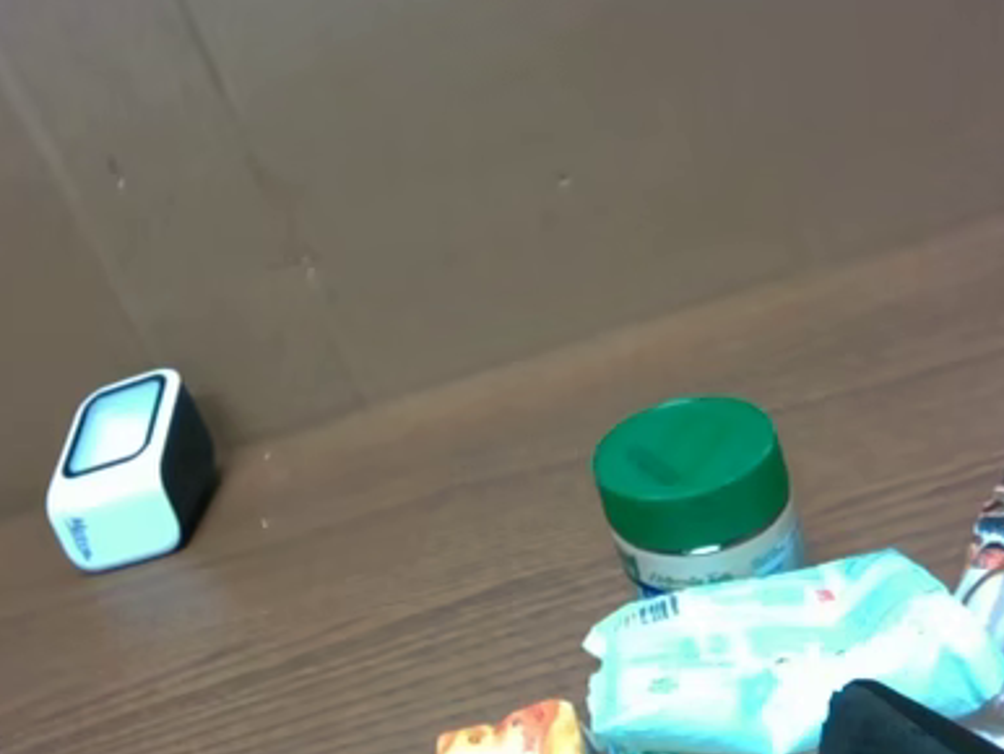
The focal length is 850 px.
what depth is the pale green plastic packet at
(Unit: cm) approximately 25.8cm
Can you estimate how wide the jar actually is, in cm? approximately 6.3cm
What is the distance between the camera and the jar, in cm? approximately 29.3cm
